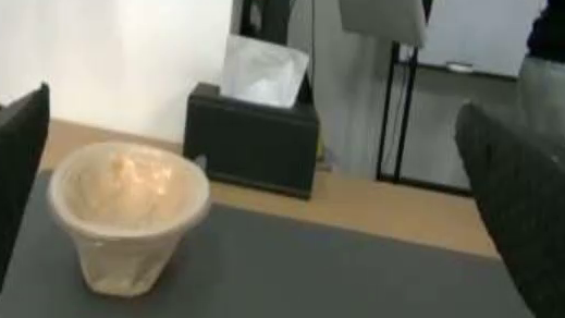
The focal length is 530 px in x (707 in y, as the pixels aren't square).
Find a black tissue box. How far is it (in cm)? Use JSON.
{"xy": [260, 147], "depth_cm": 77.7}
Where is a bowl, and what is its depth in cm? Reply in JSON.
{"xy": [125, 202], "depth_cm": 57.4}
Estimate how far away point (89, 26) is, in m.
0.943
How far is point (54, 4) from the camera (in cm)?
94.4
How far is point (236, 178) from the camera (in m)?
0.786
